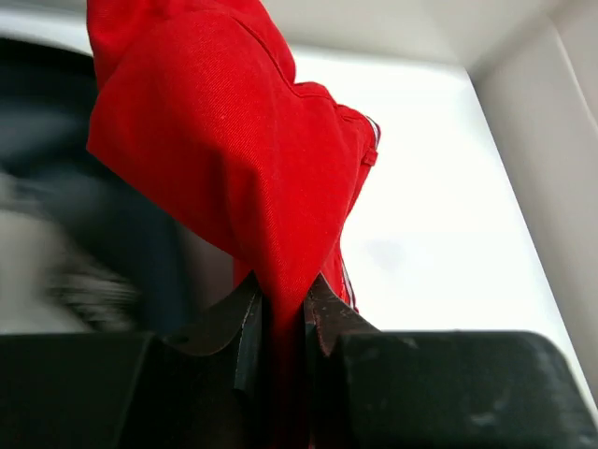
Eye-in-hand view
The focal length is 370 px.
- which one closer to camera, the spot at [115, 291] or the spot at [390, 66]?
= spot at [115, 291]
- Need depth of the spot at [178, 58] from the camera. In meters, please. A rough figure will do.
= 0.11
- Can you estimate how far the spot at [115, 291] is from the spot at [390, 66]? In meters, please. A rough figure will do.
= 0.55
